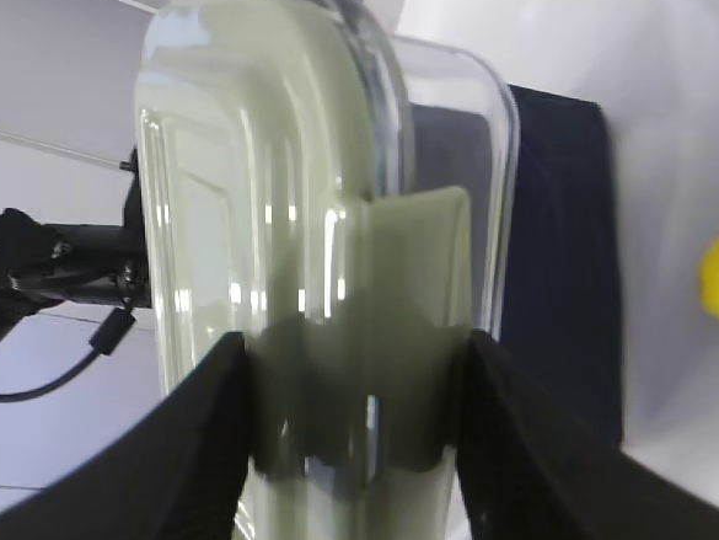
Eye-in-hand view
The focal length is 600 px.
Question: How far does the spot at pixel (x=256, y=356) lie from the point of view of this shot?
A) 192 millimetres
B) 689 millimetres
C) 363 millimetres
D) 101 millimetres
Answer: D) 101 millimetres

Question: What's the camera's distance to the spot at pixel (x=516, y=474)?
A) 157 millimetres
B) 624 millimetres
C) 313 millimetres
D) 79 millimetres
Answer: D) 79 millimetres

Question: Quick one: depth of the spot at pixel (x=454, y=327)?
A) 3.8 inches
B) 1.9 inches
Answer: A) 3.8 inches

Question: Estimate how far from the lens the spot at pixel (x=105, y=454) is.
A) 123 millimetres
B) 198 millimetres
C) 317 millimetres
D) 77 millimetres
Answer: D) 77 millimetres

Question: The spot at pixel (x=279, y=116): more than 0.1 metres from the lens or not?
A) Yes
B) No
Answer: B) No

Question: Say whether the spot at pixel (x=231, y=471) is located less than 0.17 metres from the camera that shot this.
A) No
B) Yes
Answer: B) Yes

